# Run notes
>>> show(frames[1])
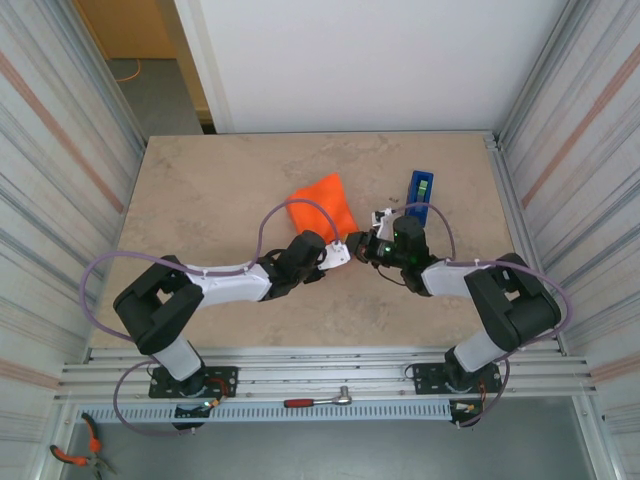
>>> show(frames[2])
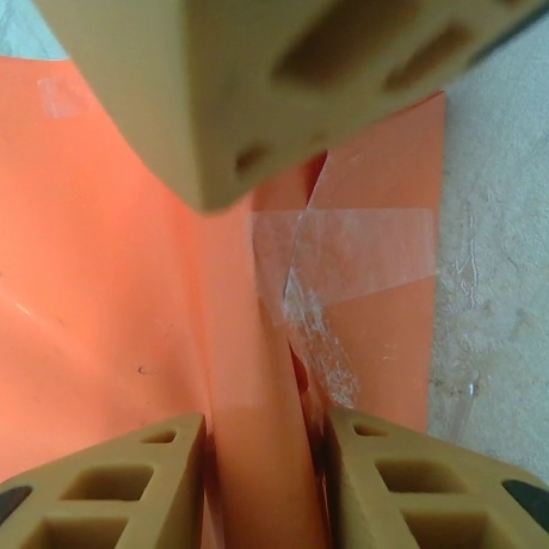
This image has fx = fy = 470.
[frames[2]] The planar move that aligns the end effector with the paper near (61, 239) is 53 millimeters left and 24 millimeters up.
